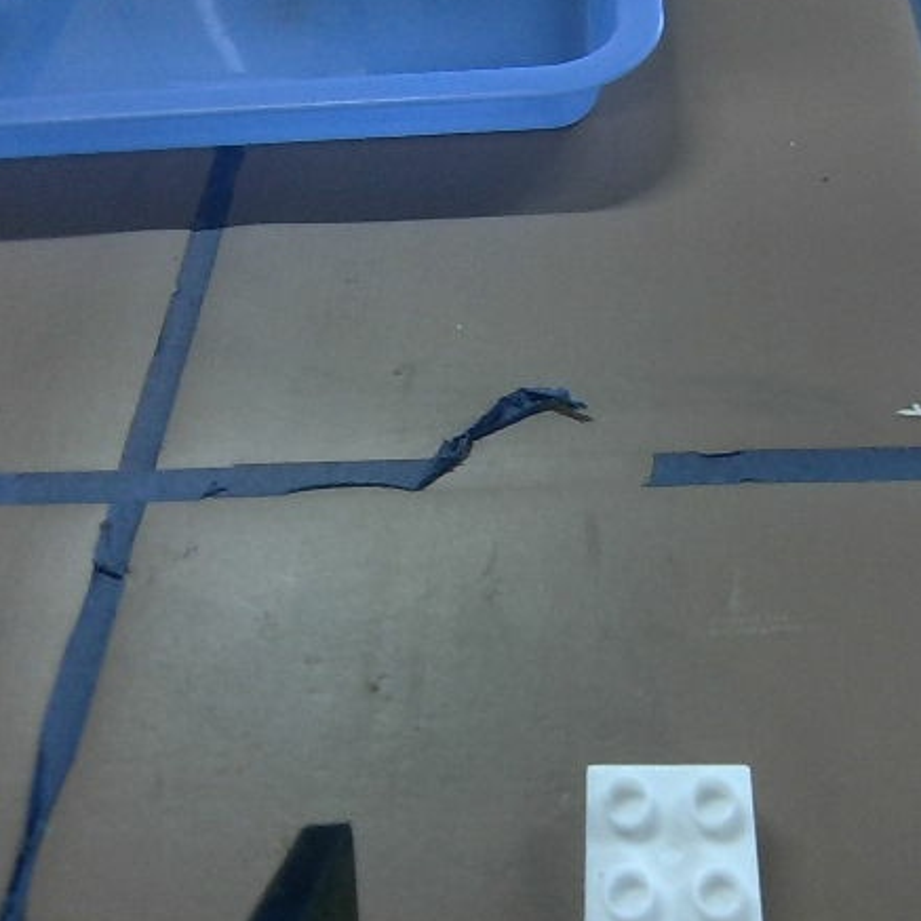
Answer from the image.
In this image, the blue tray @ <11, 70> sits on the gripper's left.
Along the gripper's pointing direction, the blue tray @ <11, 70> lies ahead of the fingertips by 21.8 centimeters.
